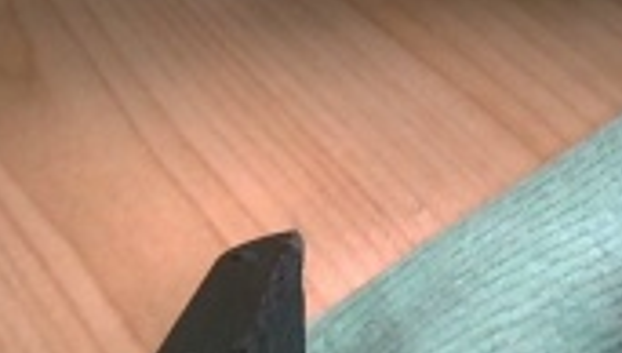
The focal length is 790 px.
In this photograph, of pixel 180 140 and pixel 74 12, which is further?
pixel 74 12

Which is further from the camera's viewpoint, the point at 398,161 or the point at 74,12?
the point at 74,12

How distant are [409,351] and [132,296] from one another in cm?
4.7

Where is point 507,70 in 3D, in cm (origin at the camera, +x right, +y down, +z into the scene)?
(3.5, -1.9, 13.9)

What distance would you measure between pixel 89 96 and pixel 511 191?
0.075 m

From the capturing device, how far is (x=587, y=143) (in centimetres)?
12.0

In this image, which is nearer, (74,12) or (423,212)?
(423,212)

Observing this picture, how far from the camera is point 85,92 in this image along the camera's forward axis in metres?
0.146

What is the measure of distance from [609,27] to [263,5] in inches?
2.54

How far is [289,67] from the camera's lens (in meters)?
0.145

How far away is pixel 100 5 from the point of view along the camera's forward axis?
6.25 inches

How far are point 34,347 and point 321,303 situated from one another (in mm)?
45

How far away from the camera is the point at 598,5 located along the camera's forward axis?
0.480 ft

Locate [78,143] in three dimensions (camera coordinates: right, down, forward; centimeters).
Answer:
(-3.8, -0.5, 14.0)

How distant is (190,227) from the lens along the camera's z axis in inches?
5.03

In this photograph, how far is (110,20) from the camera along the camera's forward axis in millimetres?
156

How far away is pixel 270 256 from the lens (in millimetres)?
89

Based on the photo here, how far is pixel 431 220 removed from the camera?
12.4 centimetres

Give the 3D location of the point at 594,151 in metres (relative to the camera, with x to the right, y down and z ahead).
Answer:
(0.042, -0.004, 0.113)

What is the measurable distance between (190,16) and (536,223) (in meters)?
0.081
